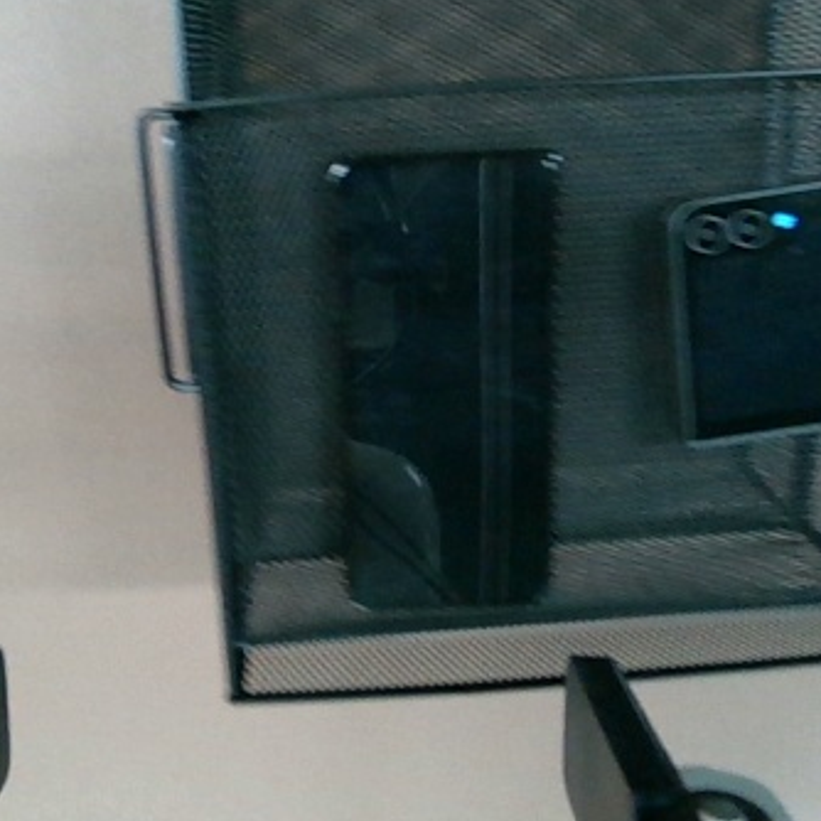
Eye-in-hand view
On a centred gripper, which side is a bumper pad against the squarish black phone located at x=790, y=308 least needed, right or left?
left
Which would be the incorrect pick if the instruction was 'take the one on the left in this view', the long black slab phone located at x=451, y=377 or the squarish black phone located at x=790, y=308?
the squarish black phone
